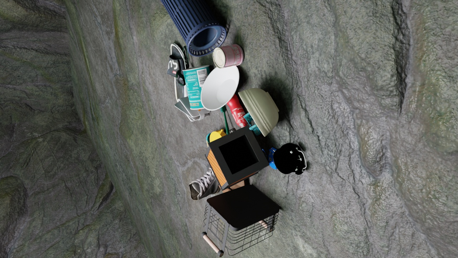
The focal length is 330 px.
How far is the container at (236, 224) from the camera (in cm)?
111.8
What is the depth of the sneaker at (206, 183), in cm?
134.7
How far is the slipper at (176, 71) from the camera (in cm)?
137.1
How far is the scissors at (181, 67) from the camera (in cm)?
123.4
